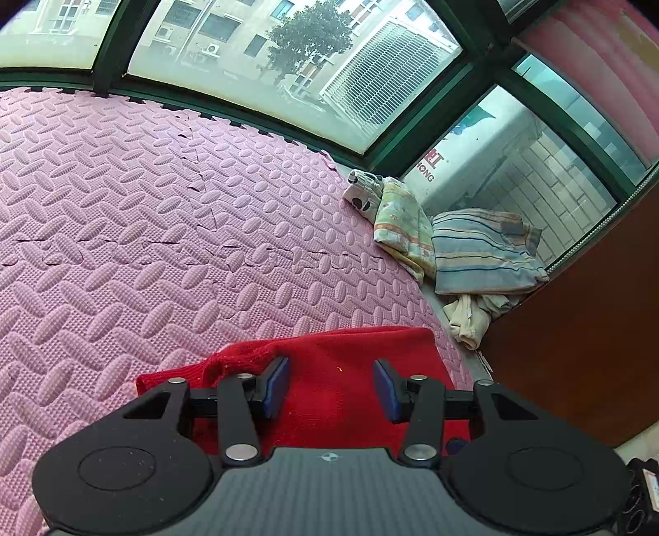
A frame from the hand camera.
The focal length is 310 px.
Q1. I'm checking: the spot at pixel (490, 388) further than 50 mm from the camera?
A1. Yes

Q2. Please verify whether the lens is less than 1100 mm from the spot at pixel (417, 97).
A2. Yes

Q3. which is deeper the spot at pixel (477, 516) or the spot at pixel (89, 212)
Tell me briefly.
A3. The spot at pixel (89, 212) is the farther one.

Q4. How much distance separates the camera from the spot at pixel (383, 132)? Tell me briefly.
A4. The depth is 628 mm.

Q5. what depth is the spot at pixel (304, 245) at
Tell me briefly.
A5. It's roughly 322 mm from the lens.

Q6. Tell me the distance between the camera and the spot at pixel (115, 175). Tell me briefly.
A6. 209 mm, roughly.

